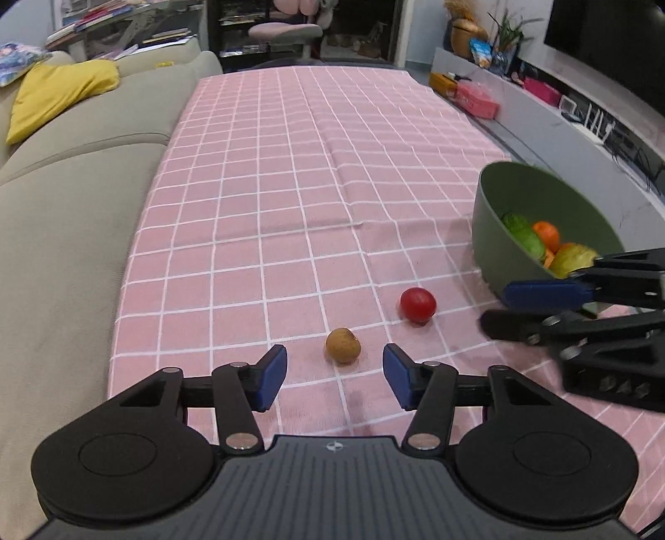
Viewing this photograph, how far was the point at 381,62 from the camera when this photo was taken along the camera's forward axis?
2500 mm

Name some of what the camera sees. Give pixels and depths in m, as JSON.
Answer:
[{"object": "pink checked tablecloth", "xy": [258, 200], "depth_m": 0.341}]

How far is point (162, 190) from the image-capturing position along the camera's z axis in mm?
349

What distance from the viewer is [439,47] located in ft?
7.263

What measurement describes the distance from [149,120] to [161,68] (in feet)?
1.893

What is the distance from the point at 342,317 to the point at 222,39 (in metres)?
2.759

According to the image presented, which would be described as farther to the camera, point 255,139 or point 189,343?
point 255,139

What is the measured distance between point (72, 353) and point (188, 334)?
0.135 metres

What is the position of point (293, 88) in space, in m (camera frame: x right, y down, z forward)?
(-0.092, -0.426, 0.606)

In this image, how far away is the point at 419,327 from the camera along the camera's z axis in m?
0.252

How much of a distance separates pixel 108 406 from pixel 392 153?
45.5 cm

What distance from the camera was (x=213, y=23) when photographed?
5.519ft

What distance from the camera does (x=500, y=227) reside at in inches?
8.69

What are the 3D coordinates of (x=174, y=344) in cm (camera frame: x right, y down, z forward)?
(-13.0, 5.5, 22.6)

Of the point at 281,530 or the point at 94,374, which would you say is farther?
the point at 94,374

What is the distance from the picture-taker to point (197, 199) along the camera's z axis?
33.9cm

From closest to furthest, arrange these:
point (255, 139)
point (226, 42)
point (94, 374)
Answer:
point (94, 374) < point (255, 139) < point (226, 42)

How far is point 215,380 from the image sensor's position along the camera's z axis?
89 mm
